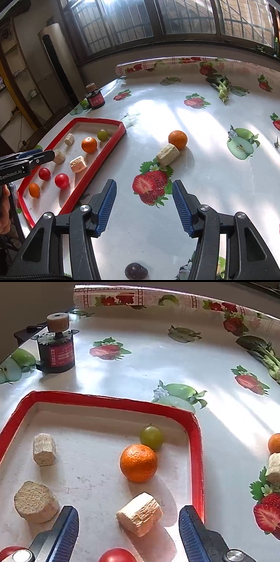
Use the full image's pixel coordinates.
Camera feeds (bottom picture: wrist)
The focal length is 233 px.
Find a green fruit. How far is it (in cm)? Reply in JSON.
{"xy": [152, 436], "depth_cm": 24.2}
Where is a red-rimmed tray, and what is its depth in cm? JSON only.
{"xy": [198, 467], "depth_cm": 21.9}
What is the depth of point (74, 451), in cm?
24.7
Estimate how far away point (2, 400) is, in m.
0.29
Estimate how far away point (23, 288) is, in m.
1.13
